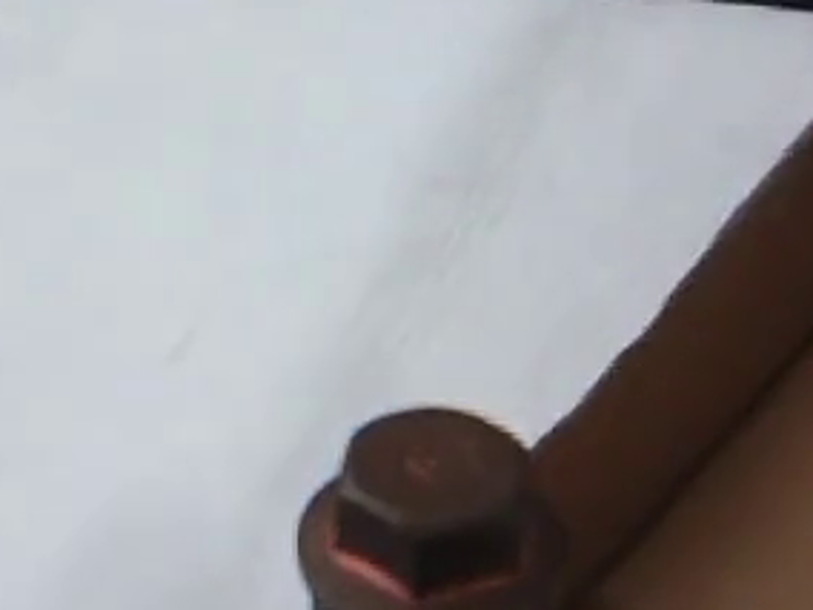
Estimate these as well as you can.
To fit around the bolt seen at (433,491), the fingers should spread 0.014 metres.
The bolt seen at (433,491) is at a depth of 0.098 metres.
